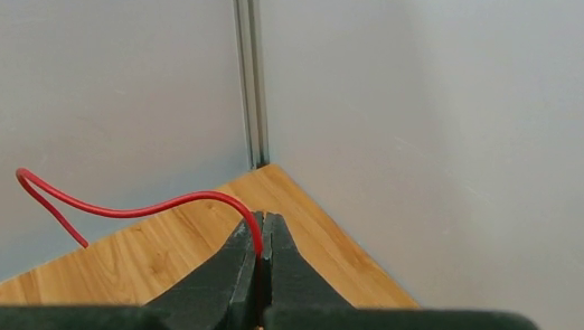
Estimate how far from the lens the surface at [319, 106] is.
The surface at [319, 106] sits about 0.699m away.

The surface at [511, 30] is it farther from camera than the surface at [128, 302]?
No.

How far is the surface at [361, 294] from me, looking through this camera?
That's 0.692m.

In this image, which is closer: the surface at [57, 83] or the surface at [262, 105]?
The surface at [57, 83] is in front.

